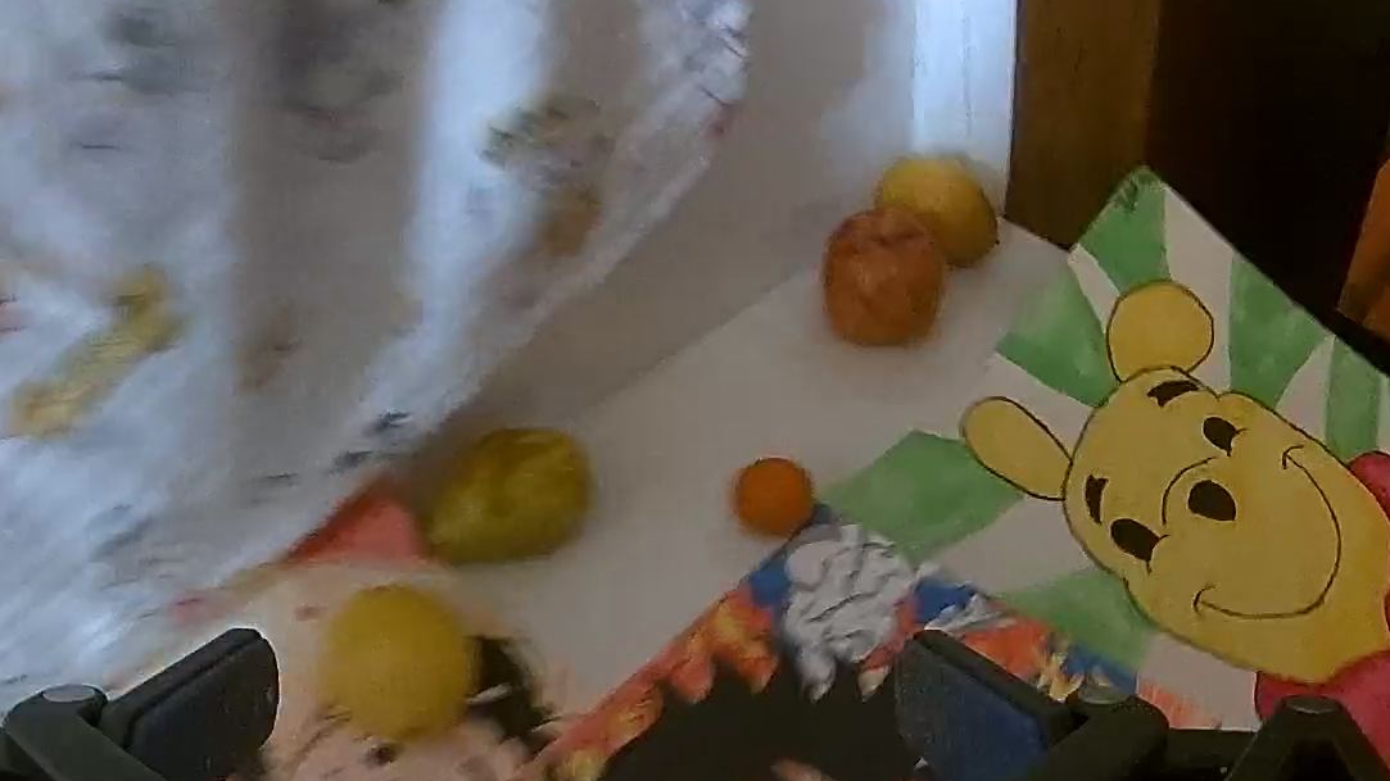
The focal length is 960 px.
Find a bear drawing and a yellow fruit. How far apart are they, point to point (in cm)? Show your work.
Bear drawing: pixel (1218, 526), depth ≈ 34.4 cm
Yellow fruit: pixel (399, 661), depth ≈ 32.2 cm
Offset in the image plane ≈ 33.7 cm
Depth offset = 34.4 - 32.2 = 2.2 cm
Total distance = √(offset in the image plane² + depth offset²) = √(33.7² + 2.2²) = 33.8 cm
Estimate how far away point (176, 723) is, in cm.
9.3
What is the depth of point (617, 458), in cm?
43.6
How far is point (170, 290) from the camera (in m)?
0.277
